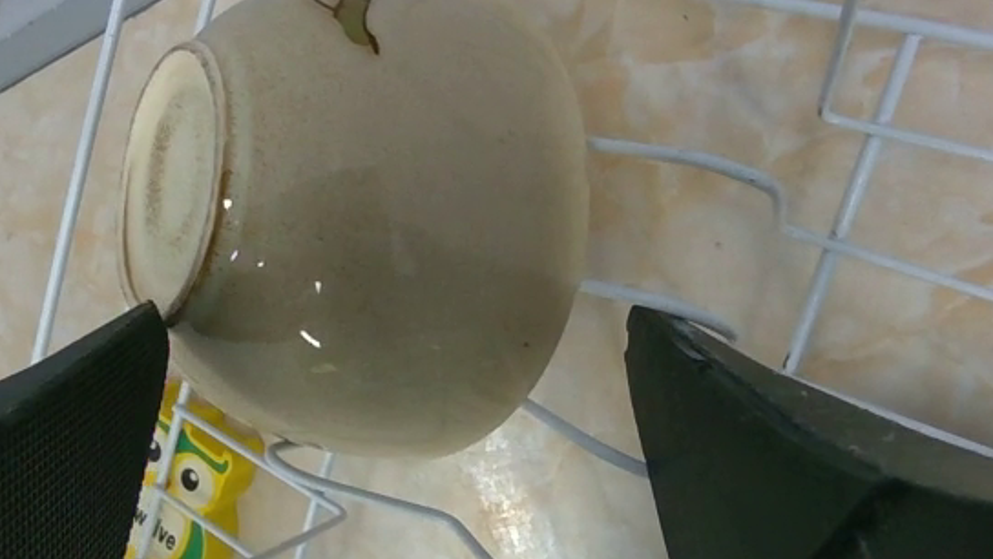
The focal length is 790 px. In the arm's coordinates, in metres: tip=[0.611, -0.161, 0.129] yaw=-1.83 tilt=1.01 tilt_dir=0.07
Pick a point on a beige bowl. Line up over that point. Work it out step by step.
Beige bowl: pixel (375, 203)
Going straight down, the gripper lands at: (396, 325)
Offset right in the picture ≈ 0.005 m, ignoring height (the point only appears left of the landing spot because of the viewpoint)
Offset up in the picture ≈ 0.022 m
Picture right, in the arm's axes = (cos(yaw), sin(yaw)) = (cos(-1.83), sin(-1.83)) = (-0.256, -0.967)
Picture up, in the arm's axes = (-sin(yaw), cos(yaw)) = (0.967, -0.256)
Move = offset right × picture right + offset up × picture up = 0.005 × (-0.256, -0.967) + 0.022 × (0.967, -0.256) = (0.020, -0.010) m
Goal = tip + move = (0.611, -0.161) + (0.020, -0.010) = (0.631, -0.171) m
Length of the move = √(0.020² + (-0.010)²) = 0.022 m
Lined up already (within 0.02 m)? 0.022 ≥ 0.02, so no
